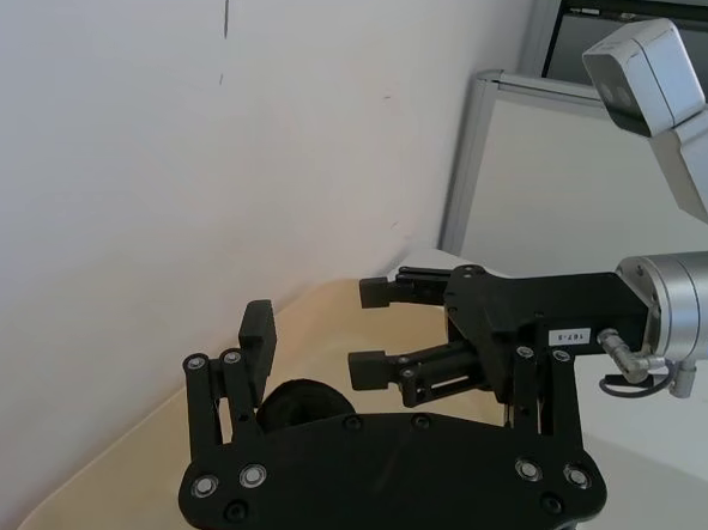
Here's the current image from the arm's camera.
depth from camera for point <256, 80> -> About 31.8 centimetres.
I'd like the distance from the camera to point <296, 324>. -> About 45.6 centimetres.
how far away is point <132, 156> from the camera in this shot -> About 25.9 centimetres.
